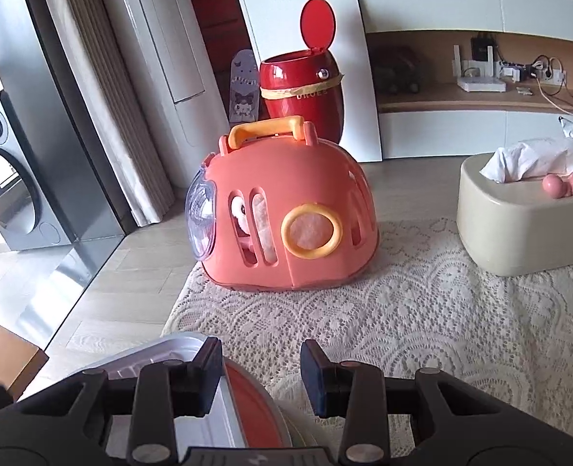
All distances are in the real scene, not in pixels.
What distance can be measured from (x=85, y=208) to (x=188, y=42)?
2.731ft

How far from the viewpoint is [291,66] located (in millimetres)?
1014

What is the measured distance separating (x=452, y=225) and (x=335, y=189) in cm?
20.4

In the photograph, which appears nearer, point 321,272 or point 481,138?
point 321,272

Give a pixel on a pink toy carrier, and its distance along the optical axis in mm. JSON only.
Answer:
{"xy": [283, 221], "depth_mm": 347}

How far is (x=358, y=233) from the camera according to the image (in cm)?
37.6

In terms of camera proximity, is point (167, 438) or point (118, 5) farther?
point (118, 5)

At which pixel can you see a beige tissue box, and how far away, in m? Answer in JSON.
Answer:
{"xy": [541, 221], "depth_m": 0.303}

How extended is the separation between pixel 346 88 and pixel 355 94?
0.045 m

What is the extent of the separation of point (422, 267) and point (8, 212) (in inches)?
75.57

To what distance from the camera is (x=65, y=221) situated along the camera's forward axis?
57.77 inches

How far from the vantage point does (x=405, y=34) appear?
4.597 ft

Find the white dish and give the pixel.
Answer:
(166,357)

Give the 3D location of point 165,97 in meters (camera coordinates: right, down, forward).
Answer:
(-0.474, -0.556, 1.335)

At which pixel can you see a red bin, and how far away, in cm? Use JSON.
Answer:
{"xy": [303, 89], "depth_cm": 103.3}

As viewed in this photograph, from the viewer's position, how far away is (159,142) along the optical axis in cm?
147.1

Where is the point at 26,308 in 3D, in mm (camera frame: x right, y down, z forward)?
(-1087, 299, 1216)

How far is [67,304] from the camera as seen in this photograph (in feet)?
3.821

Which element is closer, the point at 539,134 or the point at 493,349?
the point at 493,349

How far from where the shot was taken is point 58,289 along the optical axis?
1264 mm

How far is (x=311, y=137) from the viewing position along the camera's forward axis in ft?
1.189
